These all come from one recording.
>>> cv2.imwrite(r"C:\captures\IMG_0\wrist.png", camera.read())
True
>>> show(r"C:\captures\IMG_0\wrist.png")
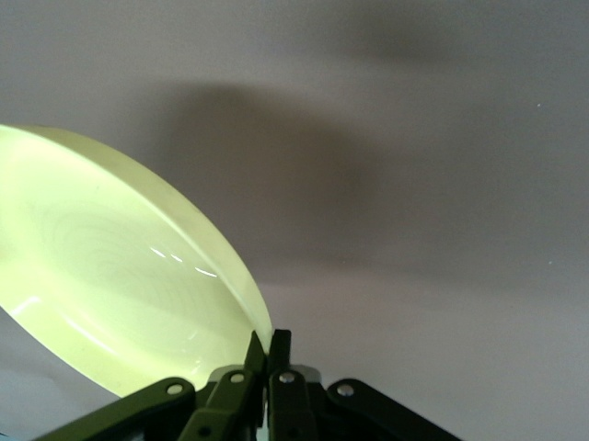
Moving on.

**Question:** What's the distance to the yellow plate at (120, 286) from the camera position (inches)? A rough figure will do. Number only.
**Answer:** 7

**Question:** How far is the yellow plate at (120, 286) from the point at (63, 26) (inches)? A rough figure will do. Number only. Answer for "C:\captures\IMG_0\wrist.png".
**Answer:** 8

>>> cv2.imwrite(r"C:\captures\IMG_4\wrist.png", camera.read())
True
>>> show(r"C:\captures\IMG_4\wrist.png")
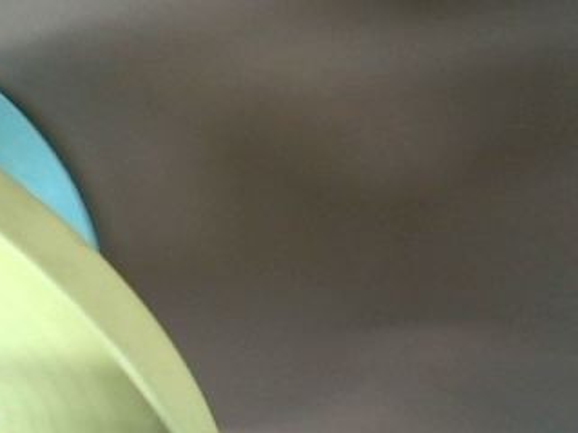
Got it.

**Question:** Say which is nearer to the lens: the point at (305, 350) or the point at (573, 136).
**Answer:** point at (573, 136)

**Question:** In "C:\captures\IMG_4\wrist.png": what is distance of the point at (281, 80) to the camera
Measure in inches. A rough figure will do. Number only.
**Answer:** 9

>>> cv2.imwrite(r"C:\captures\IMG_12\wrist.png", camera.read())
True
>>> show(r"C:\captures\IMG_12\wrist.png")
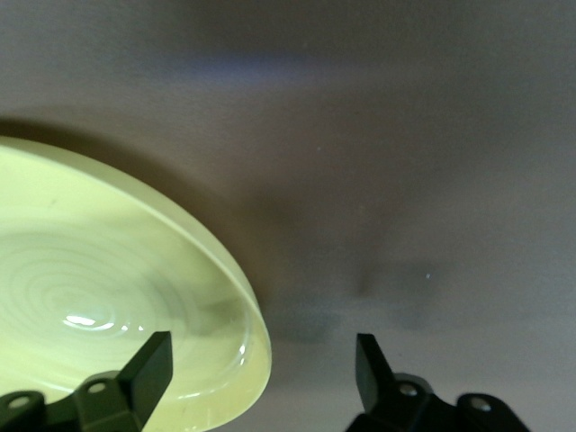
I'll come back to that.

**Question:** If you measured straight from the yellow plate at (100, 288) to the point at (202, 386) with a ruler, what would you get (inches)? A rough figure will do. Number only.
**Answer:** 3

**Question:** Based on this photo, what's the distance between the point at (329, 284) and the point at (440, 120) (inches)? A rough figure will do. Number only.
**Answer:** 3

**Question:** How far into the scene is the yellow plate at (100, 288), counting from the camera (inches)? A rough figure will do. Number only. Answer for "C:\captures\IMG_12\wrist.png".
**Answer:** 6

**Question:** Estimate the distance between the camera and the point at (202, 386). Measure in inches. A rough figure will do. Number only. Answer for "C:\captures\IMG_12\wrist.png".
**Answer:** 7

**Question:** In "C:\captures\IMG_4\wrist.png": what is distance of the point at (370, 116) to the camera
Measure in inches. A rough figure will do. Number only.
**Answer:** 9

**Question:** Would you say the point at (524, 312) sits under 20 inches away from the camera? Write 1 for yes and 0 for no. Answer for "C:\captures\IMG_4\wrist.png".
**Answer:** 1

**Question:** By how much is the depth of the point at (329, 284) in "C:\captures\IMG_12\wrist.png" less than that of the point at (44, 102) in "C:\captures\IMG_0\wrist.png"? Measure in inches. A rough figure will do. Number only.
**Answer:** 6

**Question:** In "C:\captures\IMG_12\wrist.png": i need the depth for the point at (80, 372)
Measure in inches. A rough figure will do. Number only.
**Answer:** 8

